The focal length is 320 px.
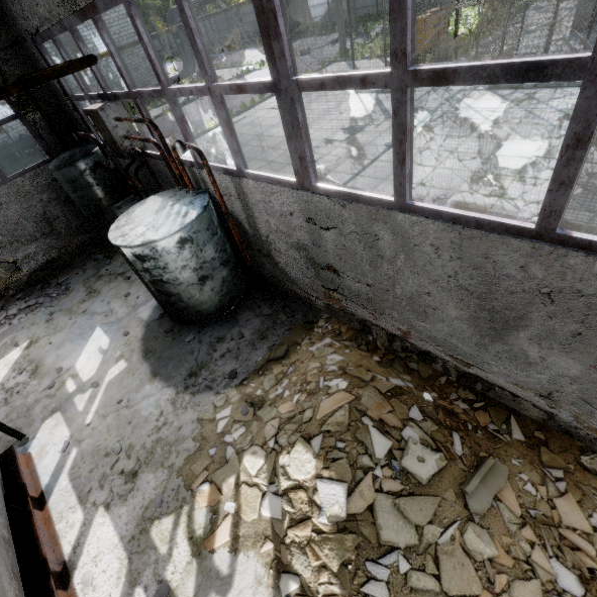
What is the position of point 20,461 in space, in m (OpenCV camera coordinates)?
(-4.62, 2.70, 5.24)

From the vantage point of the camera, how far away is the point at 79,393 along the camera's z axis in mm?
6214

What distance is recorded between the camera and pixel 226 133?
185 inches

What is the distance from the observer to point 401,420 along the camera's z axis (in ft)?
12.7

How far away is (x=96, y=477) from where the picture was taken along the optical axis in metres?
4.94

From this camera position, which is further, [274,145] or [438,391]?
[274,145]

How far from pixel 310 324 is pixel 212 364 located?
77.6 inches

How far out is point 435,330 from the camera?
14.3ft

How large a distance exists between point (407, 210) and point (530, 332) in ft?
5.80

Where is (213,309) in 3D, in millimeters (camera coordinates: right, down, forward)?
(-1766, 230, 6629)

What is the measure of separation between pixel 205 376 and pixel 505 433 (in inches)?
181

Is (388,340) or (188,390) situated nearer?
(388,340)

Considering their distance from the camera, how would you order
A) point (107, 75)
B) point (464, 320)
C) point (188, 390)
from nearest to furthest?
1. point (464, 320)
2. point (188, 390)
3. point (107, 75)

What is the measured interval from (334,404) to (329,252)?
2152 millimetres

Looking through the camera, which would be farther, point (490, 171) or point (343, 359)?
point (490, 171)

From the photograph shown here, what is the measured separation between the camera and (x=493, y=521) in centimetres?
346

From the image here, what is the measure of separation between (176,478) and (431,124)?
12.6 metres

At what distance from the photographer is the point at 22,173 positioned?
881cm

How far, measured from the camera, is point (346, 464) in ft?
11.7

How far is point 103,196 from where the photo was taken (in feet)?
29.3

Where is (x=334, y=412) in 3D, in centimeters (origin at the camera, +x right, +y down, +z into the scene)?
(44, 139, 397)

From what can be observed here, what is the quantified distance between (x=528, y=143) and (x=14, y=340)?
1446 cm

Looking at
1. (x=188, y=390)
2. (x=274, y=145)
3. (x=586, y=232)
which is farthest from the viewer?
(x=274, y=145)
